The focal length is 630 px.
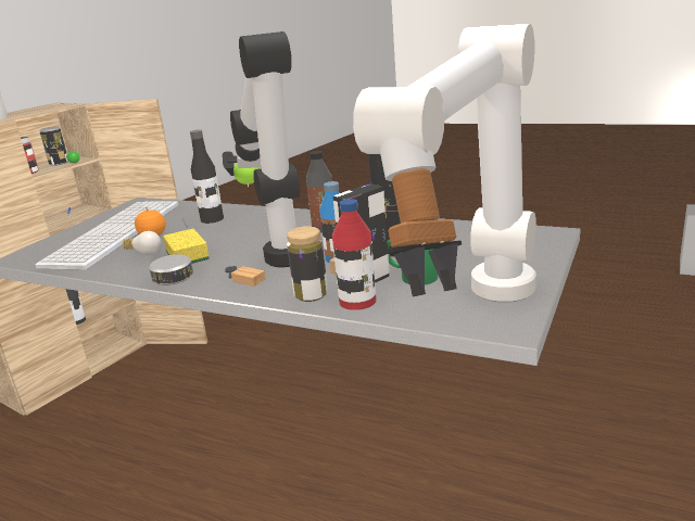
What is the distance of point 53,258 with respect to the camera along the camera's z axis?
141.9 centimetres

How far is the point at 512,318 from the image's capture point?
40.30 inches

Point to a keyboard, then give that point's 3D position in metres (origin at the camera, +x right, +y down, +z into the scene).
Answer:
(101,239), at (-0.595, -0.051, 1.516)

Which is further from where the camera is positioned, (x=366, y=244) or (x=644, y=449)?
(x=644, y=449)

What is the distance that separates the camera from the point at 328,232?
126.9 centimetres

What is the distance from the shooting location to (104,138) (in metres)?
2.154

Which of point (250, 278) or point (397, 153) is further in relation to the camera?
point (250, 278)

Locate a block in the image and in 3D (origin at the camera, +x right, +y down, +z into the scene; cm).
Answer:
(248, 276), at (-19.5, 3.1, 122.7)

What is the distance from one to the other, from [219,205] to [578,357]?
1320 mm

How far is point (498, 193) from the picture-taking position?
100.5 centimetres

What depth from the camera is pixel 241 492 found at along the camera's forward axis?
1.694 metres

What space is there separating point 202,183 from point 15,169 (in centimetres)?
77.7

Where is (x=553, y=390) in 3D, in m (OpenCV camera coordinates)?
(0.651, 0.411, 1.982)

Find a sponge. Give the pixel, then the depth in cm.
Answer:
(187, 245), 135.1 cm

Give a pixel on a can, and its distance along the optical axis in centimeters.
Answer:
[171, 269], 125.6 centimeters

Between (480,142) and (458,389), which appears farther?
(458,389)

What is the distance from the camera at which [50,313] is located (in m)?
2.118

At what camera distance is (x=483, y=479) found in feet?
5.441

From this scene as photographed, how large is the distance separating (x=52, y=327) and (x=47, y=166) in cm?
54.9

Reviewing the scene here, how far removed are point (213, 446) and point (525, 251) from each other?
4.055ft

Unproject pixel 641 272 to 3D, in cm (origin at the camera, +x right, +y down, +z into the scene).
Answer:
(125.3, 5.3, 267.2)
